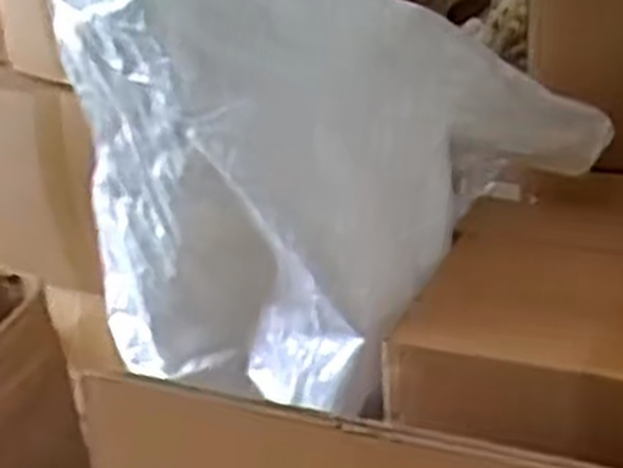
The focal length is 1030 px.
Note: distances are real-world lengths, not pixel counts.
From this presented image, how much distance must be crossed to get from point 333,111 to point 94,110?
0.176 metres

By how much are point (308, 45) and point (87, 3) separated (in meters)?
0.154

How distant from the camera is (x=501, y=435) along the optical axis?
2.538 feet

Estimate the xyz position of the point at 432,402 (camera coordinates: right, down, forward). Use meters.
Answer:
(0.092, 0.129, 0.782)

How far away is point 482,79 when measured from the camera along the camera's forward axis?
35.37 inches

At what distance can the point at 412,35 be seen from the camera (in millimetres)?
837

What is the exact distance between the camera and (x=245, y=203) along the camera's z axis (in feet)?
2.603

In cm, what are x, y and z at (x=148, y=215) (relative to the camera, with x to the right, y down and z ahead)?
(-12.0, -1.2, 84.6)

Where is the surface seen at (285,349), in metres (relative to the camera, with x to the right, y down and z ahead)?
(-0.019, 0.095, 0.864)

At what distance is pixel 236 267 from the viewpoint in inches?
34.29

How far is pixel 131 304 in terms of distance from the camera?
3.247 ft

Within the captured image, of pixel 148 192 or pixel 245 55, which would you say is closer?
pixel 245 55

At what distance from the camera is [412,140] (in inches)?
34.06

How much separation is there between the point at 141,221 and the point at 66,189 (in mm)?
401

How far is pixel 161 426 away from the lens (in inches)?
29.07

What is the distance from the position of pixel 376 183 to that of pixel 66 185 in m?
0.482

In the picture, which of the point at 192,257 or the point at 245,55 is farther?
the point at 192,257

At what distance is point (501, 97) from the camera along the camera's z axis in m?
0.916

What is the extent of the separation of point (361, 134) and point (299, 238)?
0.108 m

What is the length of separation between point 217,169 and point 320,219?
84mm
